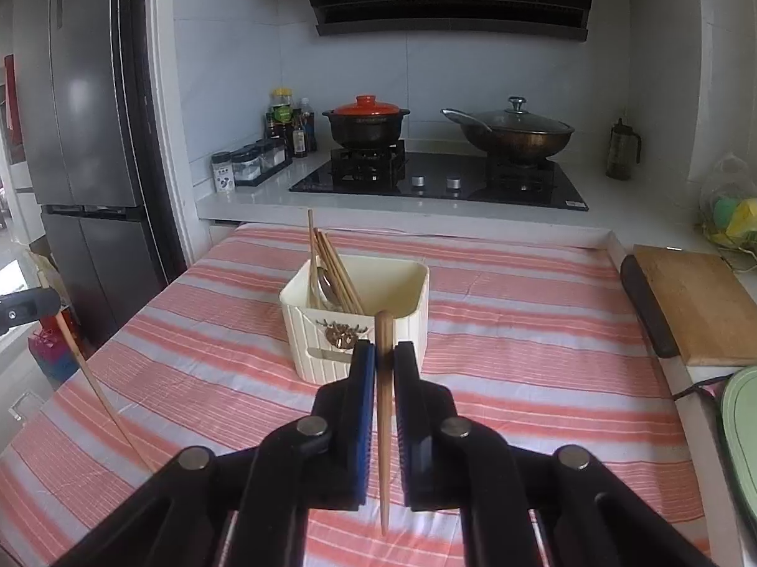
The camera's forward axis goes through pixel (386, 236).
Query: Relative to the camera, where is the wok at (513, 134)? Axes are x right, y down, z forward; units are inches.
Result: (12.4, -10.8, 33.4)
